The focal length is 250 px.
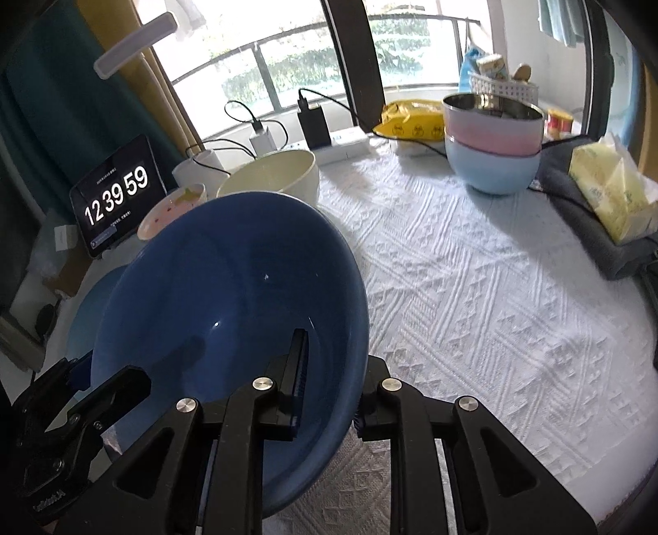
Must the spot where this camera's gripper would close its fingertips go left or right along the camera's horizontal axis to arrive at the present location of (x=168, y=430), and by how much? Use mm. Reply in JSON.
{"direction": "left", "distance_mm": 47}

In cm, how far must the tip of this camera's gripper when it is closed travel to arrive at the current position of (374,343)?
6.4

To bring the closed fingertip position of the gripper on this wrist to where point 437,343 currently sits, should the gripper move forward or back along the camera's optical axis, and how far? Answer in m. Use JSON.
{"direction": "forward", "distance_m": 0.035}

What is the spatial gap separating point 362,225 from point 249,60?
1873 mm

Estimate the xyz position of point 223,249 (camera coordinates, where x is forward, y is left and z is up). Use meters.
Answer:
(0.169, 0.072, 0.014)

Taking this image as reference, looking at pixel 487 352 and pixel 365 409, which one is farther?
pixel 487 352

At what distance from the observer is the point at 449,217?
23.9 cm

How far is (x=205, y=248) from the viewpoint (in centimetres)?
16.6

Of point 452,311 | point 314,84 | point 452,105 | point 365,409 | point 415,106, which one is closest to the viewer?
point 365,409

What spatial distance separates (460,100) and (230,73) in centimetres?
187.8

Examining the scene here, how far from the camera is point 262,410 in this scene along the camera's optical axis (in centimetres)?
6.8

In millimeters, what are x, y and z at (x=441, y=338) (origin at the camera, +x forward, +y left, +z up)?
(166, -84, -51)

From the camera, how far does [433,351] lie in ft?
0.531

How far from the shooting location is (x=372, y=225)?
261 millimetres

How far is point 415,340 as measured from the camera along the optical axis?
17.1cm

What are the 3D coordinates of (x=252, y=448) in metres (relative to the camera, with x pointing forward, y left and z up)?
(0.051, 0.018, -0.046)

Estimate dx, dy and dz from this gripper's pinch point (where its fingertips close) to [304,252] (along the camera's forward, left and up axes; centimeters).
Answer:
(1.4, 1.3, 4.6)

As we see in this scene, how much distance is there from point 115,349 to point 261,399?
0.130m

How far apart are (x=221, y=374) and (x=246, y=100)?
6.610ft

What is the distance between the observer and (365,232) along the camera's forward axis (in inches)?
10.10

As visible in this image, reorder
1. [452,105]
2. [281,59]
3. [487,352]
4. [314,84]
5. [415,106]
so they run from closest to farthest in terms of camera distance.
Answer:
[487,352]
[452,105]
[415,106]
[281,59]
[314,84]

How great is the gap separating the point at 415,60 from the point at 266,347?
7.218 feet

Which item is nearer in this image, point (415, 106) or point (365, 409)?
point (365, 409)

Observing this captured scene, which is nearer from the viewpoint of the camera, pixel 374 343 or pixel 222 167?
pixel 374 343

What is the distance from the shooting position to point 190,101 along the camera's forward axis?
1.446 m

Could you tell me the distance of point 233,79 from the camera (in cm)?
139.0

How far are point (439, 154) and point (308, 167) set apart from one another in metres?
0.198
